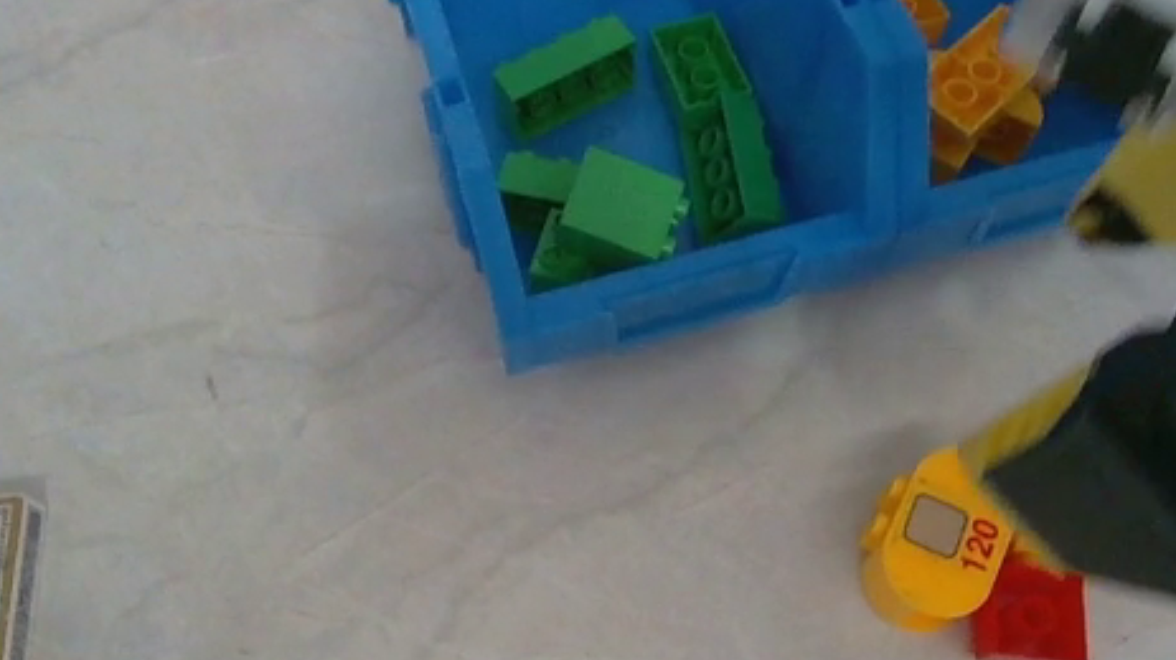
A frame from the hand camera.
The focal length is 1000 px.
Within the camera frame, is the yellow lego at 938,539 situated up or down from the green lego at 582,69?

Down

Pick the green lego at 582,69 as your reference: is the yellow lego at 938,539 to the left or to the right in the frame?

Right

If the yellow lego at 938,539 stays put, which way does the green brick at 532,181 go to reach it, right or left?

Right

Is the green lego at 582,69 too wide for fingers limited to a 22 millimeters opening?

Yes

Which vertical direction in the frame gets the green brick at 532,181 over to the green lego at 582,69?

Up

